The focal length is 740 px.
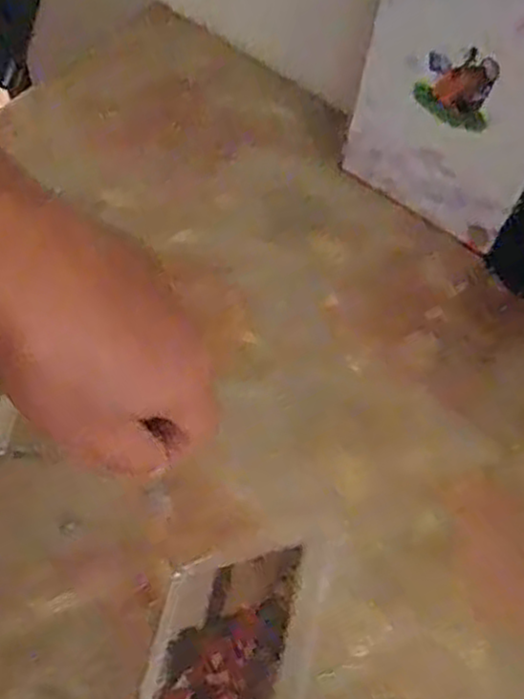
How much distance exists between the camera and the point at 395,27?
60.1 centimetres

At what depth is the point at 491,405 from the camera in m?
0.599

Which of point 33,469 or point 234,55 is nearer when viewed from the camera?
point 33,469

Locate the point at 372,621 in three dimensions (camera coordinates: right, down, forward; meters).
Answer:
(0.074, 0.186, 0.495)

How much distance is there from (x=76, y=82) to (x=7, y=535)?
453 millimetres

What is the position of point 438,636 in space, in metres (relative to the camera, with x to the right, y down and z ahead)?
(0.117, 0.195, 0.494)

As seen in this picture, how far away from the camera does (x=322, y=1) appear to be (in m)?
0.948

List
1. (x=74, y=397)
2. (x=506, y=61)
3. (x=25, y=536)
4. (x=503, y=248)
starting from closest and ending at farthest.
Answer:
(x=74, y=397)
(x=25, y=536)
(x=506, y=61)
(x=503, y=248)

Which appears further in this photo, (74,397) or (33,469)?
(33,469)

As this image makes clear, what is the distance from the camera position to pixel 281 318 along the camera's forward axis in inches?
24.55

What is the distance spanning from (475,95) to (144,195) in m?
0.275

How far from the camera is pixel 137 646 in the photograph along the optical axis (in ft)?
1.507

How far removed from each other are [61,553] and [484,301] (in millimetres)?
402

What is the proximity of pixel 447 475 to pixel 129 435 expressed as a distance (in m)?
0.338

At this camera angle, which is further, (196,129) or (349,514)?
(196,129)

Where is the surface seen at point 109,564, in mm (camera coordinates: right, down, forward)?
(-106, 150, 491)

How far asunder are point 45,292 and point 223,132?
20.50 inches

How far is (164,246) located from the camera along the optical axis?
65.6 cm

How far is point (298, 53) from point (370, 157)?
363mm

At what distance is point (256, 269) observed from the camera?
0.649 metres

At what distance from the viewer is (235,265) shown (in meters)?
0.650

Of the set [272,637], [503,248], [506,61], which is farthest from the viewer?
[503,248]

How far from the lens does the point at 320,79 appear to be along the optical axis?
1.023m
